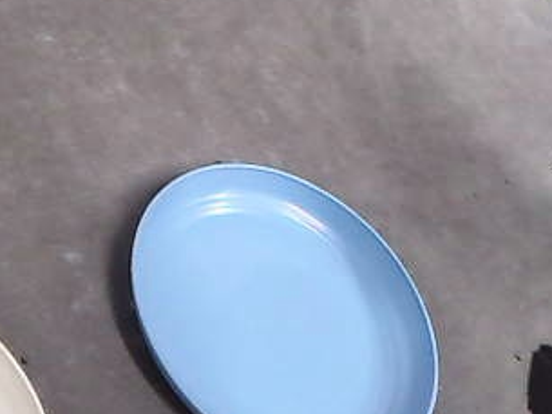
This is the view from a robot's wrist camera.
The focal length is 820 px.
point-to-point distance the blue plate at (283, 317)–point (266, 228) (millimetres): 65
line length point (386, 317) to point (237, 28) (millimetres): 276
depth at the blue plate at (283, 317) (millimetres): 490
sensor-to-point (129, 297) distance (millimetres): 451
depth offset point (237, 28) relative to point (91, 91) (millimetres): 130
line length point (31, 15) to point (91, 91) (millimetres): 72
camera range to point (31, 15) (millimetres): 549
